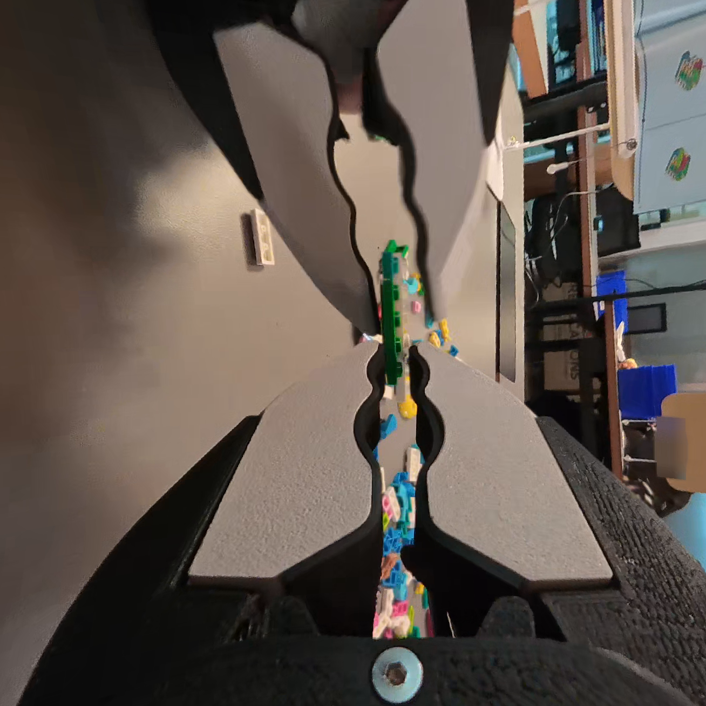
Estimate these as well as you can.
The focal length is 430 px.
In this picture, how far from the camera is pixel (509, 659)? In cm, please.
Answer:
4.7 cm
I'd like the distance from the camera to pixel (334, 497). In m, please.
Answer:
0.075 m
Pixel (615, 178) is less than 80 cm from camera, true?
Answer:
yes
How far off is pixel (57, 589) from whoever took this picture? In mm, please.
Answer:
132 mm
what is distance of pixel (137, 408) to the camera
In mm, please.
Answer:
156 mm
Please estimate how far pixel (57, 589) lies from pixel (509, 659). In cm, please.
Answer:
13.6 cm
